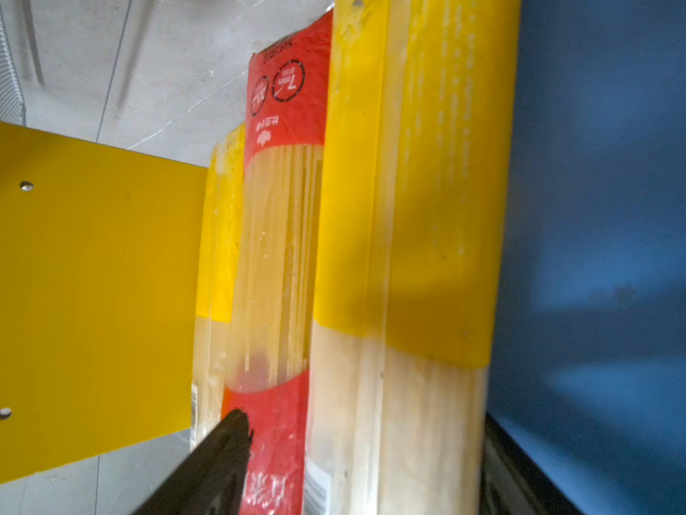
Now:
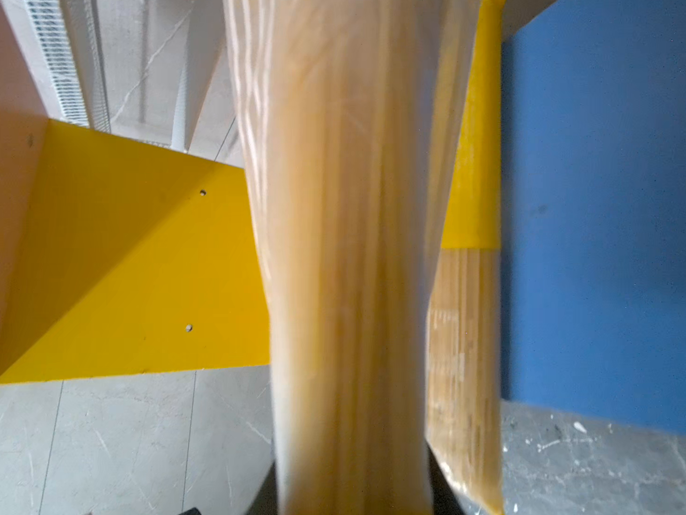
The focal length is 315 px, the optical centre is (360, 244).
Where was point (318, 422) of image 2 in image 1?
moved
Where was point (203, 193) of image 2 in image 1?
[26, 186]
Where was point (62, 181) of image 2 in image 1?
out of view
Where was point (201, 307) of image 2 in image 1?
[30, 376]
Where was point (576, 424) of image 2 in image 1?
hidden
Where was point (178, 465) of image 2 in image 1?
[86, 494]
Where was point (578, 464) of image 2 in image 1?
out of view
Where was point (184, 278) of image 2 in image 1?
out of view
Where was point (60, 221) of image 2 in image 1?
out of view
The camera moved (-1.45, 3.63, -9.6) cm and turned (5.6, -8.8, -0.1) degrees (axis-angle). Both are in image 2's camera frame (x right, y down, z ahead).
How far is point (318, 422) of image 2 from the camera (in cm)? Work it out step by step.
Match in image 1: it moved, so can't triangulate
Depth by eye ≈ 6.2 cm
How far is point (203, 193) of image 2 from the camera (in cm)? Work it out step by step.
Match in image 1: (26, 186)
Lens distortion: small
Without the rotation = (26, 186) rotated by (-5.6, 8.8, 0.1) degrees = (118, 222)
Parallax in x = 118 - 203 = -85 px
Pixels from centre = 118 - 360 = -242 px
Depth = (focal length × move right - pixels from centre × move ahead) / parallax = (315 × (-1.45) - (-242) × (-9.6)) / (-85) = (-456.75 - 2323.2) / (-85) = -2779.95 / (-85) = 32.7 cm
